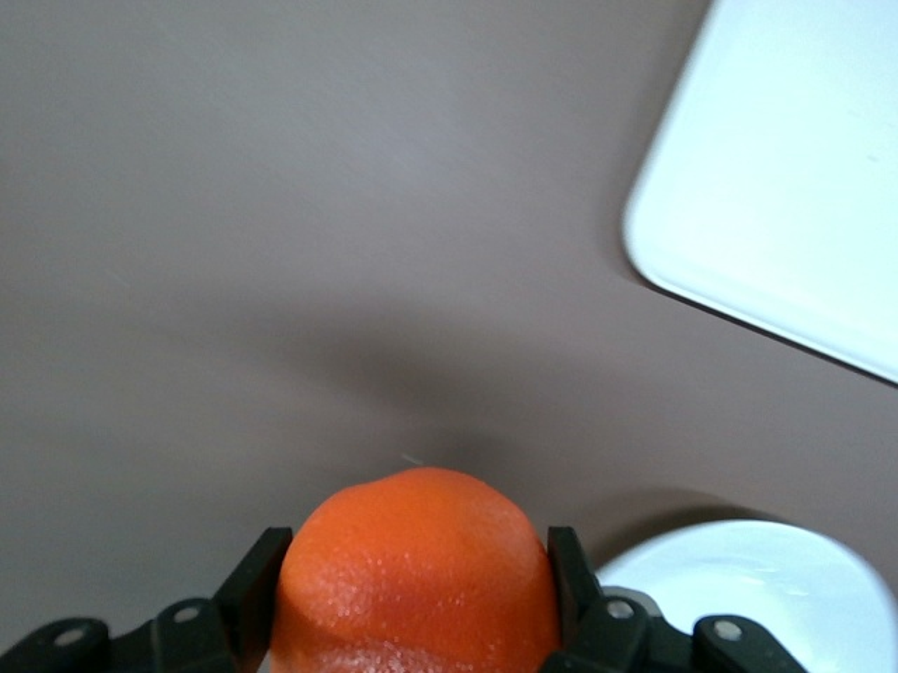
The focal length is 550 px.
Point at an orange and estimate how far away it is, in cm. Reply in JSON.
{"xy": [416, 574], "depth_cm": 12.4}
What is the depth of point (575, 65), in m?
0.27
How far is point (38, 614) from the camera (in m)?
0.30
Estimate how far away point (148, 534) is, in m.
0.29
